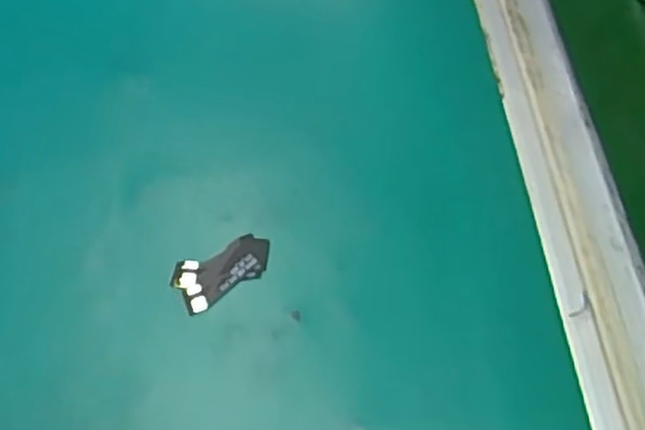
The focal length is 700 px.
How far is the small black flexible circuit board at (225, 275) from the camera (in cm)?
27.2
